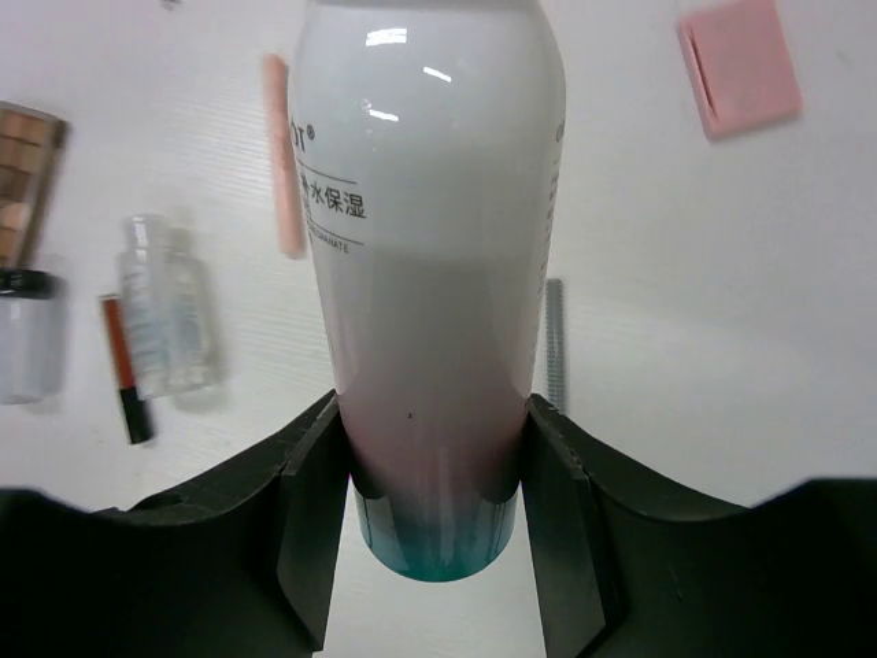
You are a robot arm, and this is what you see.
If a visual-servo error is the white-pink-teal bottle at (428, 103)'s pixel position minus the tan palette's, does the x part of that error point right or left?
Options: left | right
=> right
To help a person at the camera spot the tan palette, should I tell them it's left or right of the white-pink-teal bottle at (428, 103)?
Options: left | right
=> left
